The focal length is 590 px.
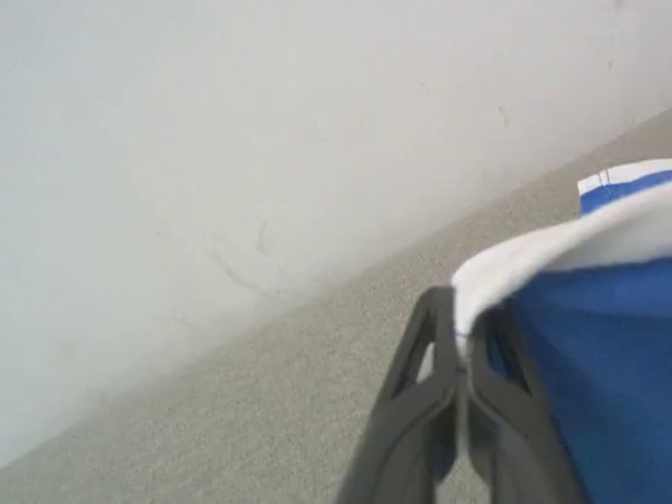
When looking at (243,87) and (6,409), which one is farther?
(6,409)

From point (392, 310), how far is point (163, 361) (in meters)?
0.289

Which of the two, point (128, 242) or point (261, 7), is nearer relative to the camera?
point (261, 7)

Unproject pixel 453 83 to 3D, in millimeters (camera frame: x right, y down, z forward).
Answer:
(90, -132, 454)

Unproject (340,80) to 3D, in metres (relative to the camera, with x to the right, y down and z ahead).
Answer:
(0.003, -0.127, 0.442)

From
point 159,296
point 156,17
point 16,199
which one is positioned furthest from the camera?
point 159,296

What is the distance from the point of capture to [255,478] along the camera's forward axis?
316 mm

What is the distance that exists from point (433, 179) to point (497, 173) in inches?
2.33

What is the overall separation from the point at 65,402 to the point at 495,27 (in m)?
0.484

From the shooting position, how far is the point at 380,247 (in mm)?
539

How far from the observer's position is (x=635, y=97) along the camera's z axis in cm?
48.3

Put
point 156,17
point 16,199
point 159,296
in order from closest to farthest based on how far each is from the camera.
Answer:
point 156,17
point 16,199
point 159,296

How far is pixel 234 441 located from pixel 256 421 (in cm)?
1.5

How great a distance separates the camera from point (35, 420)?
0.590 meters

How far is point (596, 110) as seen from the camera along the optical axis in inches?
19.10

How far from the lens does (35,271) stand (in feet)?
1.649

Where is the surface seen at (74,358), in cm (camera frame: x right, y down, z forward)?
(-21.2, 8.8, 55.8)

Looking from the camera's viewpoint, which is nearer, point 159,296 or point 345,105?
point 345,105

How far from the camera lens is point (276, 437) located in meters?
0.331

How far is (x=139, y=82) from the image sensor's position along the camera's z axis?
42.6 centimetres

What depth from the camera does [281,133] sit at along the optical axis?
462 mm

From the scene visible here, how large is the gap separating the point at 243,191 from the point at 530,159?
24.3 centimetres

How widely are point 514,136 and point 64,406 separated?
1.502 ft
